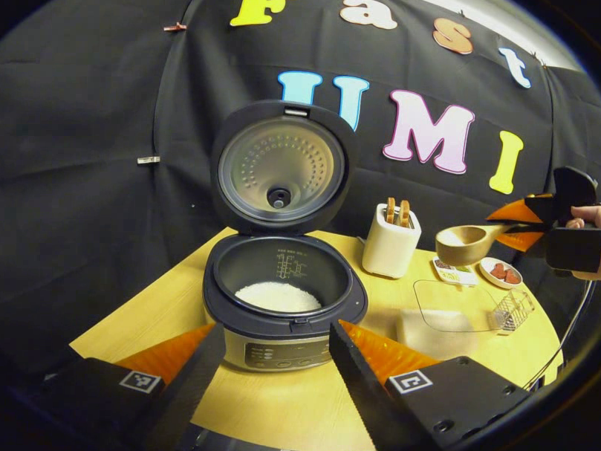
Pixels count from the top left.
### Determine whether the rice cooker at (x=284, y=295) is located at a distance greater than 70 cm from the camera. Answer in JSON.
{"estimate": false}

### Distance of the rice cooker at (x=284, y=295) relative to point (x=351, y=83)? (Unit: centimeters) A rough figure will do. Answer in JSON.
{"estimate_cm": 80}

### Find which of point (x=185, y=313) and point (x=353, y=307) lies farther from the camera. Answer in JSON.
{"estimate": "point (x=185, y=313)"}

